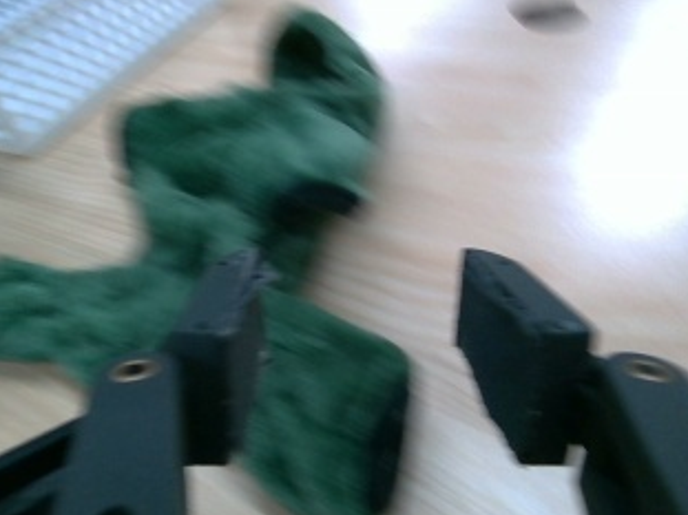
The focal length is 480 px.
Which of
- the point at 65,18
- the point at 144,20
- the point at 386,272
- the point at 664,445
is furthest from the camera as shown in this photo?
the point at 144,20

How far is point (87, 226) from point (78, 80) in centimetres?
14.4

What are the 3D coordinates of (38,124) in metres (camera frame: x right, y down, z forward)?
(-0.222, -0.097, 0.338)

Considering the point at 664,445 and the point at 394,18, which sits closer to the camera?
the point at 664,445

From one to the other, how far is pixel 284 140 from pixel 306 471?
0.518 ft

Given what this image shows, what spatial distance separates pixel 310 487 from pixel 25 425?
0.431 ft

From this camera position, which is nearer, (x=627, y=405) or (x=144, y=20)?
(x=627, y=405)

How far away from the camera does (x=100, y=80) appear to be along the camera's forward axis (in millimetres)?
374

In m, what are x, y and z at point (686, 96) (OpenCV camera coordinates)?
(0.204, -0.096, 0.295)

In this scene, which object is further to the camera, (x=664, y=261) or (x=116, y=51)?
(x=116, y=51)

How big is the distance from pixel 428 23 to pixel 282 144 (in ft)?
0.782

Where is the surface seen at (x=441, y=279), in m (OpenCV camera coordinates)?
(0.045, 0.010, 0.227)

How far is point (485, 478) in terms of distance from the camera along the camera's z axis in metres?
0.167

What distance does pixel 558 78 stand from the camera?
0.325 m

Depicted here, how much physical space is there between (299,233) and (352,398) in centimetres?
8.9

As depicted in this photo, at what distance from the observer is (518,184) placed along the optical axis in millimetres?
263

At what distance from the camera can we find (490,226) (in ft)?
0.805

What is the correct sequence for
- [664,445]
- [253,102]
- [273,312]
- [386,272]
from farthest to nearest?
[253,102], [386,272], [273,312], [664,445]

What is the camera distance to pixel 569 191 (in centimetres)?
25.5

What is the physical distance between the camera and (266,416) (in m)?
0.182

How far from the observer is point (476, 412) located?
0.599ft

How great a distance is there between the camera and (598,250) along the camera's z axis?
22.7 centimetres
